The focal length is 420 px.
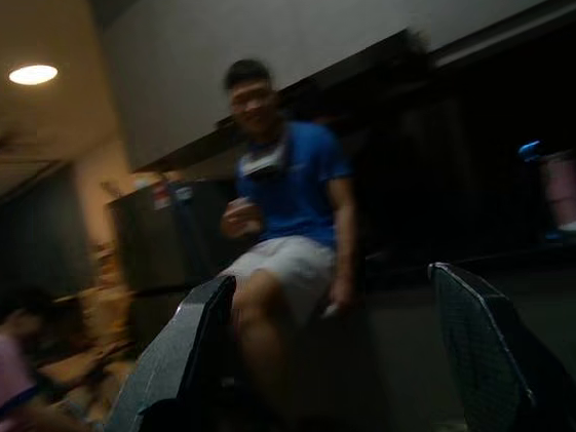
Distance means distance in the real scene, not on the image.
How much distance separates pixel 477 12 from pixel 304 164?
0.570 m

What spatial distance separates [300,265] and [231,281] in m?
1.022

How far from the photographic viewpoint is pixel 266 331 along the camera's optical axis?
100.4 centimetres

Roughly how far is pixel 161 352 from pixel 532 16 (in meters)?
1.159

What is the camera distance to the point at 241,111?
118.4cm

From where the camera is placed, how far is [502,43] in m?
1.010

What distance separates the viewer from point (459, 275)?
101mm

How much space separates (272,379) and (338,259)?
0.377 metres

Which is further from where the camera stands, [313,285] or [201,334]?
[313,285]

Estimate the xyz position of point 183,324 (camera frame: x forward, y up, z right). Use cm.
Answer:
(8.6, -2.2, -2.2)

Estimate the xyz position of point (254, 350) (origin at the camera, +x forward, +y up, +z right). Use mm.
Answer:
(982, -319, -79)

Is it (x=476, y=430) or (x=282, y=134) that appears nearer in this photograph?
(x=476, y=430)

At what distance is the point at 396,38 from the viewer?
102.8cm

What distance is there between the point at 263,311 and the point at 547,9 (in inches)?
38.29

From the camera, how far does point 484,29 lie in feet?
3.227

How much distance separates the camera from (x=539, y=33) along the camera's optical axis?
96.7 centimetres

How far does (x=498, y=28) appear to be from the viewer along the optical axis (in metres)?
0.981

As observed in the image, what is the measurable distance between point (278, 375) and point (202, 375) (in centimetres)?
97.0

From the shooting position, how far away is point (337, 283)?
1.149 m

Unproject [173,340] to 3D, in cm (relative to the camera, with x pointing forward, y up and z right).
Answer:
(8.2, -2.5, -2.3)

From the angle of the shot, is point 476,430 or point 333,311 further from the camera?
point 333,311
